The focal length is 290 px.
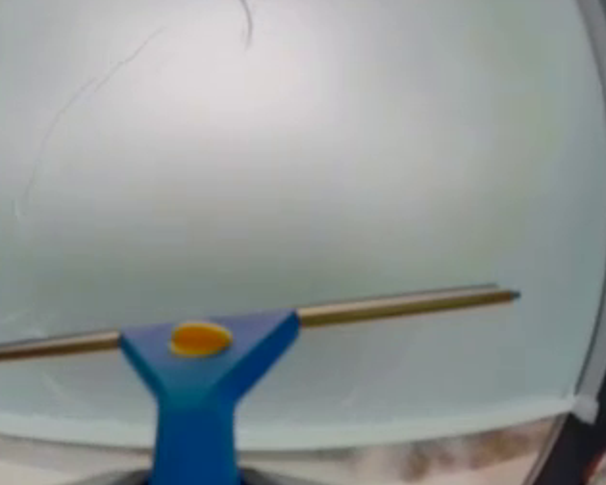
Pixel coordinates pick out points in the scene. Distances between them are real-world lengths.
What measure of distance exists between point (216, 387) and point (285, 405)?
350mm

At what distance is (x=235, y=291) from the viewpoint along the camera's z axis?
1.189 feet

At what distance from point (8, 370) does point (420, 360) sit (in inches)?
26.27

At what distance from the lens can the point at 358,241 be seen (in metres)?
0.404

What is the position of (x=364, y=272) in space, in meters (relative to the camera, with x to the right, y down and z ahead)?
(0.082, 0.038, 0.408)

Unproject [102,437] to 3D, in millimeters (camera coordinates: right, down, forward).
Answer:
(-298, 299, 304)

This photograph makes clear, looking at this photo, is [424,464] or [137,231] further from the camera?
[424,464]

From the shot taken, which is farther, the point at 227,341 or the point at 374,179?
the point at 374,179

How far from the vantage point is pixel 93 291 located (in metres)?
0.312

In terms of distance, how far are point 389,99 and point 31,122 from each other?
1.575ft

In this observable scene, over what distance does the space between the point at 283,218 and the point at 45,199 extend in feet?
1.049

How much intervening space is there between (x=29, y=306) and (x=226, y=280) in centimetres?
29.7

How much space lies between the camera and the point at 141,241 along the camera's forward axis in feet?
1.085

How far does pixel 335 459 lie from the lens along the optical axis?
520mm

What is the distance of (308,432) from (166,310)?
0.288m

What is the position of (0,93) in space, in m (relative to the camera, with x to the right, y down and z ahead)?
(-0.394, -0.263, 0.274)

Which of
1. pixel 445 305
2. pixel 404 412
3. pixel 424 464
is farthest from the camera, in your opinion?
pixel 424 464

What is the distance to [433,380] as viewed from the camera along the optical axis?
44.8 centimetres

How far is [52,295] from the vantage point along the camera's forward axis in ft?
0.967

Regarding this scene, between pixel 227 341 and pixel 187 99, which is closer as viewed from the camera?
pixel 227 341

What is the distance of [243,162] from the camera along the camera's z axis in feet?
1.195

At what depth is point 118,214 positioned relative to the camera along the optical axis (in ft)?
1.059

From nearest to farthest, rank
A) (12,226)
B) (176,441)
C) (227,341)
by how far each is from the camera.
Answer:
(176,441) → (227,341) → (12,226)
